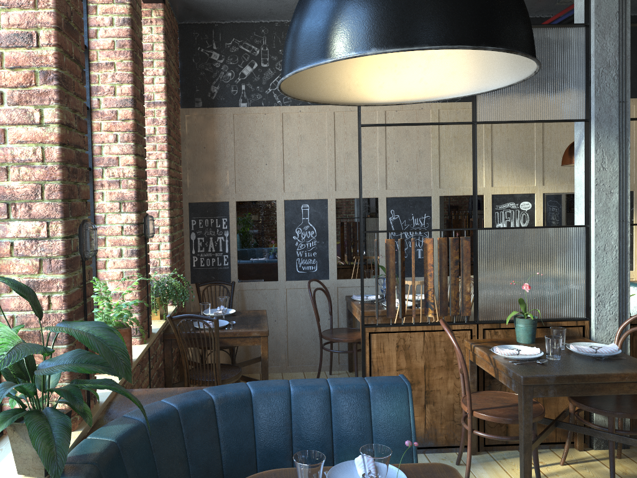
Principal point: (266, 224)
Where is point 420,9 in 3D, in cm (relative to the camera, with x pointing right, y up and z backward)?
(25, 36, -91)

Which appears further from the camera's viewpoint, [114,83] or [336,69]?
[114,83]

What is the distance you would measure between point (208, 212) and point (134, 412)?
316cm

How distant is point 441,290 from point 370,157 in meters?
2.01

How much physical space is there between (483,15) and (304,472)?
1.30 metres

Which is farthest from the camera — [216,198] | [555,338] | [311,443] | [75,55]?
[216,198]

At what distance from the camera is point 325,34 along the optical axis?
0.98 m

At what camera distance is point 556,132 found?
521 cm

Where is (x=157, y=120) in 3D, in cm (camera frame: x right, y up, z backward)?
(-87, 82, -433)

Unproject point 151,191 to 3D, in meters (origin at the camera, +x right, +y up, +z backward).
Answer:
(-0.91, 0.27, -4.35)

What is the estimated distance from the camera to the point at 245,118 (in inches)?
202

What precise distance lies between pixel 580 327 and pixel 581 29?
187 cm

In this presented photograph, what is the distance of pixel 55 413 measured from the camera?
158 centimetres

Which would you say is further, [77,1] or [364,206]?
[364,206]

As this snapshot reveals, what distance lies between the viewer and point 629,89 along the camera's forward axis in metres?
3.39

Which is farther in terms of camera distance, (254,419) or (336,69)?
(254,419)

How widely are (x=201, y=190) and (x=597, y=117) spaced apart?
10.5 feet

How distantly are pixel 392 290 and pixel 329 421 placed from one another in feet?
4.32

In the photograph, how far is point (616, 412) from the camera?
2.93 m

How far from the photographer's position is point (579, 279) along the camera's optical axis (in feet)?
11.5

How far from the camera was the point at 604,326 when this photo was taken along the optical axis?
11.3ft

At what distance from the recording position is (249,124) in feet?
16.9

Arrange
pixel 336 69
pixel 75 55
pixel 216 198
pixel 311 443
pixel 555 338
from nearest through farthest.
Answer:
pixel 336 69, pixel 75 55, pixel 311 443, pixel 555 338, pixel 216 198
